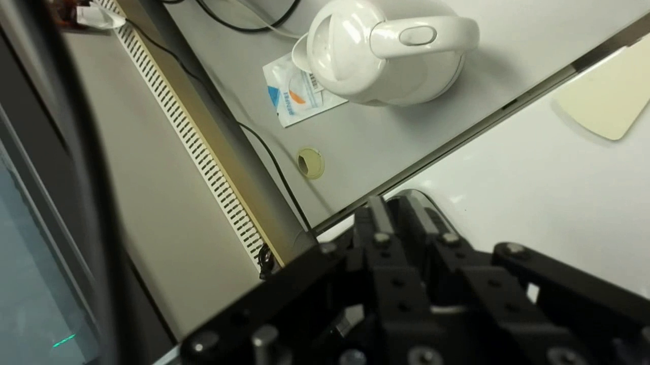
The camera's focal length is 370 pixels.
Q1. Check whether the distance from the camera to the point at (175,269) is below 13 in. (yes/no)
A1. no

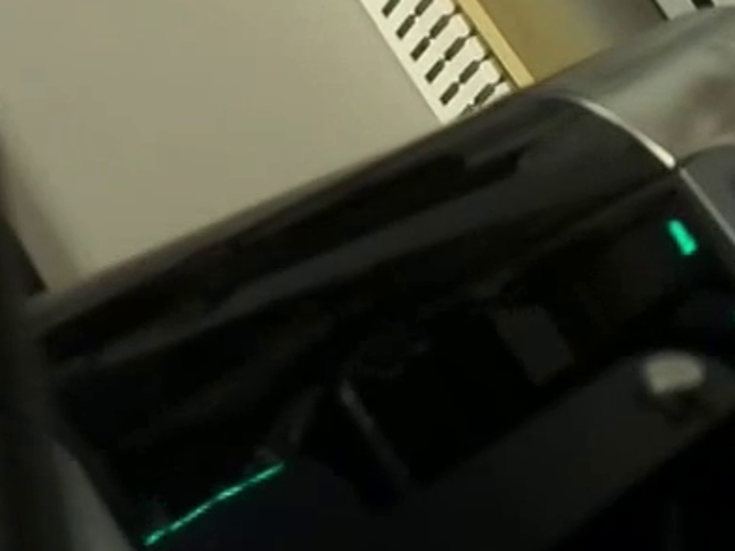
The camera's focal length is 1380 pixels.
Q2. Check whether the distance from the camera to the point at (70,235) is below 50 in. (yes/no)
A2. yes

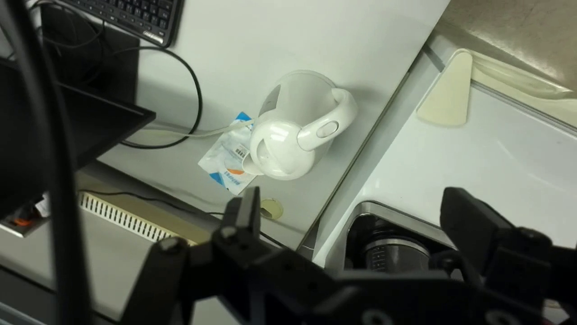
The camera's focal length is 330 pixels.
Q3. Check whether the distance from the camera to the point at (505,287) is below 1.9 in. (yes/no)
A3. no

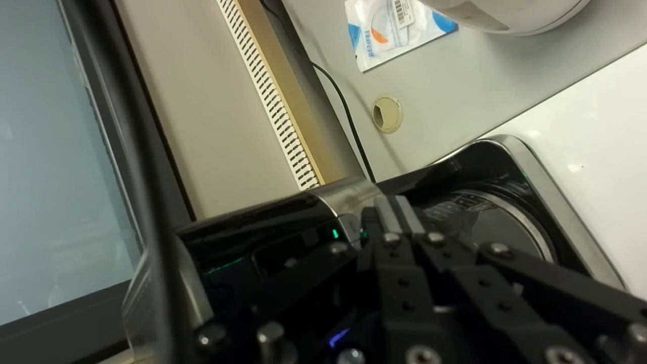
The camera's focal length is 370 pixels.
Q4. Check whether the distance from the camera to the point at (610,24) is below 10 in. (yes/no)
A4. no

